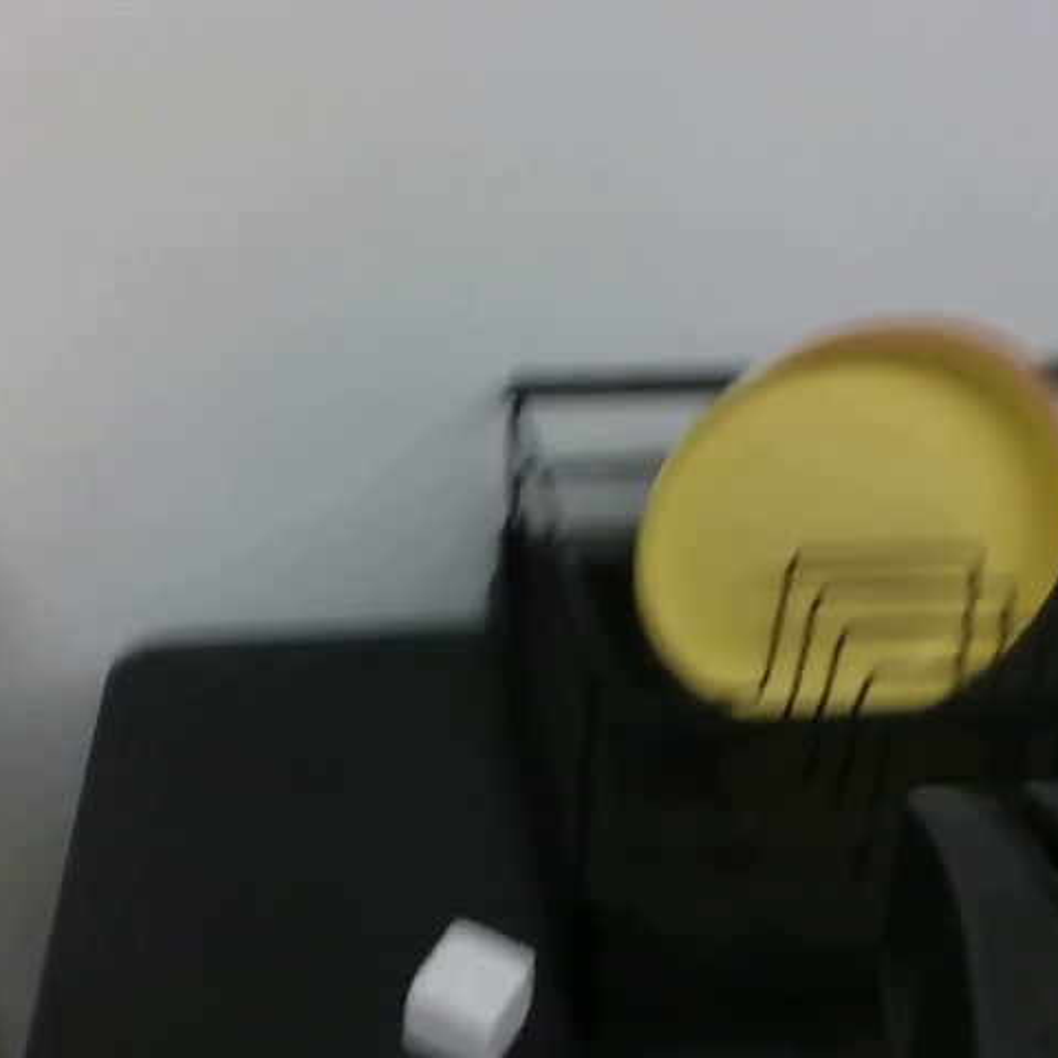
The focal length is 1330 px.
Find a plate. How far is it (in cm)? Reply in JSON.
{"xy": [860, 523], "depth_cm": 60.3}
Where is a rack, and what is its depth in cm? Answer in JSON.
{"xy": [713, 843], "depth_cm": 56.0}
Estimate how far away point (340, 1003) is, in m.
0.507
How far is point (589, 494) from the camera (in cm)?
71.9
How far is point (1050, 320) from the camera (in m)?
0.681
